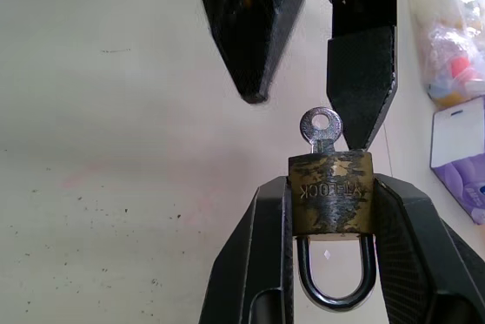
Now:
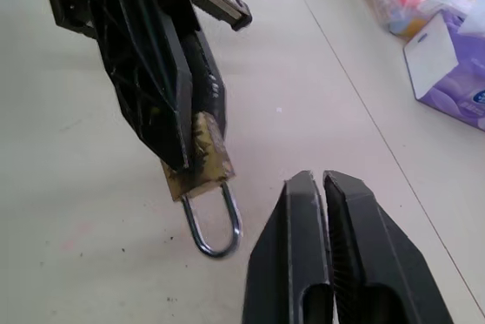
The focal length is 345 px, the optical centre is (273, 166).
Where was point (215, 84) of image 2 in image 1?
moved
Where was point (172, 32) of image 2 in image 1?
moved
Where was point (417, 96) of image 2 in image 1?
[432, 164]
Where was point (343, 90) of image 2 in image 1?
hidden
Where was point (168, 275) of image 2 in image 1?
[161, 255]
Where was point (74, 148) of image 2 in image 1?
[112, 79]
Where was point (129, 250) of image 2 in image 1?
[130, 213]
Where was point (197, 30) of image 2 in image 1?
moved
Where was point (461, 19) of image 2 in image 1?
out of view
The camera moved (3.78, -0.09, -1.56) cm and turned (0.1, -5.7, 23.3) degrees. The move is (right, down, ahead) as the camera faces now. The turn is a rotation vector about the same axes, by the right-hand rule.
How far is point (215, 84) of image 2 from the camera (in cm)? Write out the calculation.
Match in image 1: it moved, so can't triangulate
Depth by eye ~ 12.6 cm
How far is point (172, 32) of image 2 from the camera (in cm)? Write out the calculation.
Match in image 1: it moved, so can't triangulate
Depth by eye ~ 11.1 cm
